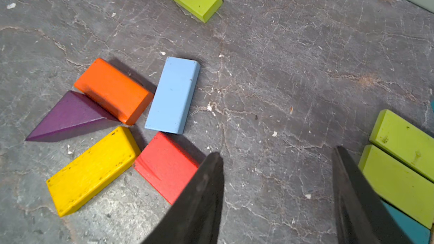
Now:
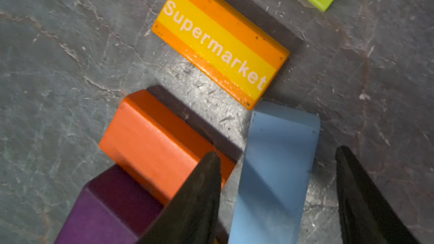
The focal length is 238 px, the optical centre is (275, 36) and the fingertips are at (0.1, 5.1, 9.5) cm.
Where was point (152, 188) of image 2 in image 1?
[104, 102]
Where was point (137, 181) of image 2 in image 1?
[95, 100]
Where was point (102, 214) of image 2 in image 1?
[77, 106]
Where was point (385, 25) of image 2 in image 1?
[230, 27]
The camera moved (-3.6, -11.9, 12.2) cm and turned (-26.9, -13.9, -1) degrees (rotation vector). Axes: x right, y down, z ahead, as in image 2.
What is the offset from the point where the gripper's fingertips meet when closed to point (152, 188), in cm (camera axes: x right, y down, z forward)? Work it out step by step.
Same point in image 1: (104, 102)
Lens distortion: small
With the camera's turn undone = (104, 102) rotated by (26.9, 13.9, 1) degrees = (182, -16)
Disparity in y = -16 - 188 = -204 px
Pixels from centre = -16 - 36 = -52 px
Depth = (focal length × move down - pixels from centre × move ahead) / disparity = (238 × (-11.9) - (-52) × 12.2) / (-204) = (-2832.2 - (-634.4)) / (-204) = -2197.8 / (-204) = 10.8 cm
Right of the camera ≈ -5.6 cm
Down from the camera ≈ 6.5 cm
From the fingertips = (right, down, depth) - fingertips = (-5.6, 6.5, 10.8) - (0.1, 5.1, 9.5) = (-5.7, 1.4, 1.3) cm
Between the fingers? no
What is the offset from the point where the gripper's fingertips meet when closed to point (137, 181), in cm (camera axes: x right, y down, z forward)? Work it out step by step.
Same point in image 1: (95, 100)
Lens distortion: small
With the camera's turn undone = (95, 100) rotated by (26.9, 13.9, 1) degrees = (174, -18)
Disparity in y = -18 - 181 = -199 px
Pixels from centre = -18 - 36 = -54 px
Depth = (focal length × move down - pixels from centre × move ahead) / disparity = (238 × (-11.9) - (-54) × 12.2) / (-199) = (-2832.2 - (-658.8)) / (-199) = -2173.4 / (-199) = 10.9 cm
Right of the camera ≈ -6.3 cm
Down from the camera ≈ 6.2 cm
From the fingertips = (right, down, depth) - fingertips = (-6.3, 6.2, 10.9) - (0.1, 5.1, 9.5) = (-6.4, 1.1, 1.4) cm
Between the fingers? no
